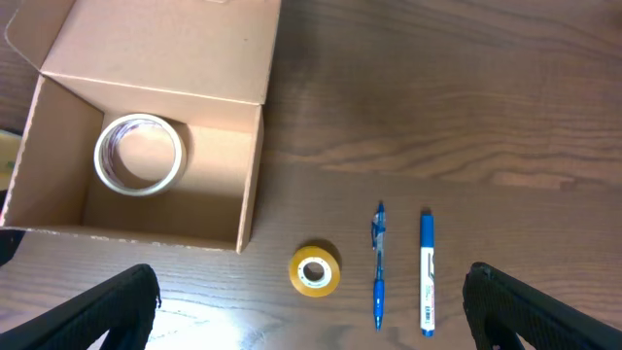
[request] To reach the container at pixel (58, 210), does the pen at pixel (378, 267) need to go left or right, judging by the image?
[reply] left
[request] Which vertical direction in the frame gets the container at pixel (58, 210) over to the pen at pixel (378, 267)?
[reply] down
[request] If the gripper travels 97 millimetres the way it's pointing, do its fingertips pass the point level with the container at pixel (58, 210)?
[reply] no
